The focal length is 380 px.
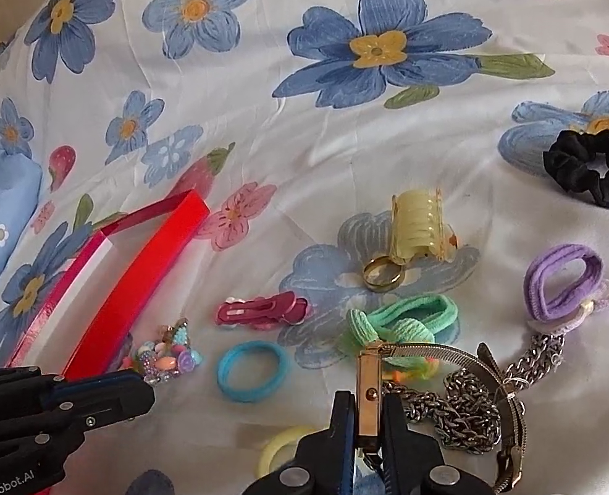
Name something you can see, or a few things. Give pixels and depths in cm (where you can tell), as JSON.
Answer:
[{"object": "silver chain", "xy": [466, 412]}, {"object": "wristwatch", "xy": [368, 387], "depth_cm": 10.8}]

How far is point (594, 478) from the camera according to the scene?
0.075 m

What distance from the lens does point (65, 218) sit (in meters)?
0.581

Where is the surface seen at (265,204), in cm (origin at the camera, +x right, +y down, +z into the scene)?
(-3.1, -3.4, 30.1)

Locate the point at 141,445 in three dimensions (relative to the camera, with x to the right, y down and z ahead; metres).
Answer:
(-0.092, 0.101, 0.171)

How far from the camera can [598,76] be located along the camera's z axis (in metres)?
0.268

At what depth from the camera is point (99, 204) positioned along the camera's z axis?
0.540 m

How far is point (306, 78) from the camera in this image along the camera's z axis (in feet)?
1.563

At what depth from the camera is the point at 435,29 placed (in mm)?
410

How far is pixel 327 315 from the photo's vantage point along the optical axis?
0.194 metres

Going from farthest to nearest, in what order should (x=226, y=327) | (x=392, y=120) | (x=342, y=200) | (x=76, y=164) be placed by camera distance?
(x=76, y=164) → (x=392, y=120) → (x=342, y=200) → (x=226, y=327)

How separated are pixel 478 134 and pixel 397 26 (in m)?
0.302

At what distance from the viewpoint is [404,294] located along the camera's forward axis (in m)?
0.183

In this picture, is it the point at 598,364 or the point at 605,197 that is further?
the point at 605,197

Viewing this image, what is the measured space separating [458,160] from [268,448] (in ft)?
0.659

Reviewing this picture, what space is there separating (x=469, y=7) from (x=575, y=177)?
39.4 centimetres

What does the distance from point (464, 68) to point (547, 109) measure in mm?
126

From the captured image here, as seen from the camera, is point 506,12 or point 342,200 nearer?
point 342,200
